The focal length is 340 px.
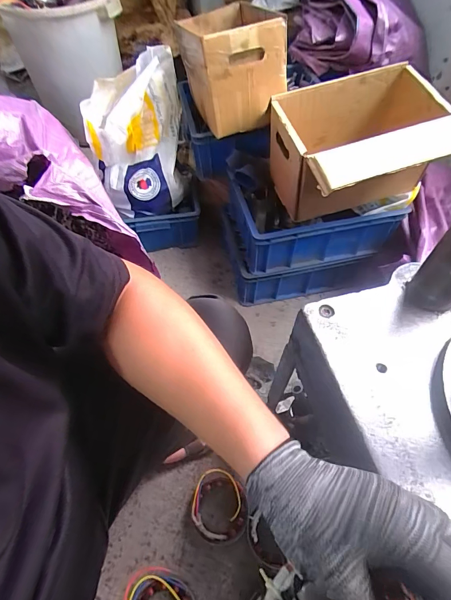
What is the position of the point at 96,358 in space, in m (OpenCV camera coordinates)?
(-0.161, 0.072, 0.430)

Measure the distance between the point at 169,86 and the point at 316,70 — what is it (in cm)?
45.8

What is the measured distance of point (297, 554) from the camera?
234 millimetres

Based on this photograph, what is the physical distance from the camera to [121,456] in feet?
1.501

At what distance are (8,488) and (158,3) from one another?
74.09 inches

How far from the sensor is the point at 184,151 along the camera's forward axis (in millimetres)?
1070

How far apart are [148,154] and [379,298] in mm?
730

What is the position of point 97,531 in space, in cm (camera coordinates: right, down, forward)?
(-16.2, 29.3, 43.5)

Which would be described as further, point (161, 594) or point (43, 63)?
point (43, 63)

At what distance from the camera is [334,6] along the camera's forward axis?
953 mm

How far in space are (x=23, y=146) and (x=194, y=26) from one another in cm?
58.3

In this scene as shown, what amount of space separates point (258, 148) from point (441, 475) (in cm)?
78.5

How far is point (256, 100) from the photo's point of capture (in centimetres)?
80.7

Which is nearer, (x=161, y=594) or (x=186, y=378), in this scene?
(x=186, y=378)

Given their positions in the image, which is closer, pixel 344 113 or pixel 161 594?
pixel 161 594

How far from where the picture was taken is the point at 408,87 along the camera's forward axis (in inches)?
28.50

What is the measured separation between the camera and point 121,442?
0.458 metres

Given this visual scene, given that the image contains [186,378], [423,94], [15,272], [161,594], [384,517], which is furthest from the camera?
[423,94]

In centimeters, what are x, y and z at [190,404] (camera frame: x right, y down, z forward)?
(-3.3, 9.8, 32.4)

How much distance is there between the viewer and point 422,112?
756mm

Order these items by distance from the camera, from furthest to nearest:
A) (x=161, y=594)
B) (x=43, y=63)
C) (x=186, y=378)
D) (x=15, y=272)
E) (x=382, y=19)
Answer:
(x=43, y=63), (x=382, y=19), (x=161, y=594), (x=186, y=378), (x=15, y=272)

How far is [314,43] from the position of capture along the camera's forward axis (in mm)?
962

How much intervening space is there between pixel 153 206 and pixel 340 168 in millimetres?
544
